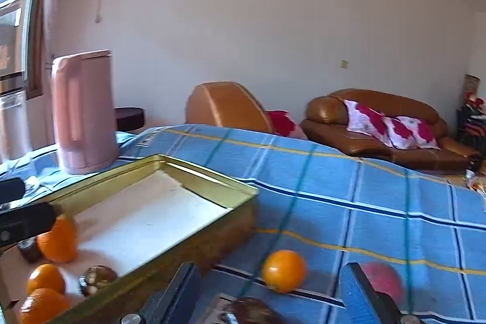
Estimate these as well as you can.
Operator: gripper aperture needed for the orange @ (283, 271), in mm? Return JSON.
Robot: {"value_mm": 37}
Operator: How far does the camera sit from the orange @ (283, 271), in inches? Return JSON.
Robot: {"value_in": 9}
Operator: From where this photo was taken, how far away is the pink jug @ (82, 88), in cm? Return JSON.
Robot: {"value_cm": 35}
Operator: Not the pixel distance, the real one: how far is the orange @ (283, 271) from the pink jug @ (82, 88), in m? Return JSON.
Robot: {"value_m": 0.43}
